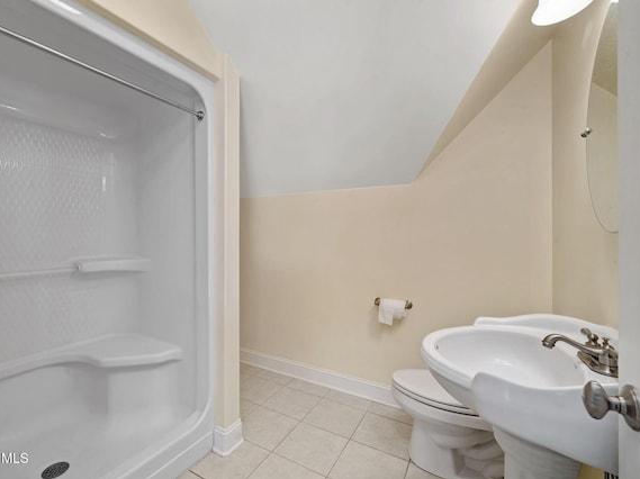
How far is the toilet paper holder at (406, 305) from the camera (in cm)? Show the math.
Opposite edges: (373, 301), (413, 306)
True size ≈ 24.3 cm
Size in pixels = √((413 − 373)² + (306 − 301)²) = 40 px
Focal length ≈ 280 px
Distance from the camera = focal length × true size ÷ size in pixels = 280 × 24.3 ÷ 40 = 170.1 cm
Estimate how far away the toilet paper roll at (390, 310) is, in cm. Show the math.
Opposite edges: (377, 310), (407, 310)
True size ≈ 18.1 cm
Size in pixels = 407 − 377 = 30 px
Distance from the camera = focal length × true size ÷ size in pixels = 280 × 18.1 ÷ 30 = 168.9 cm
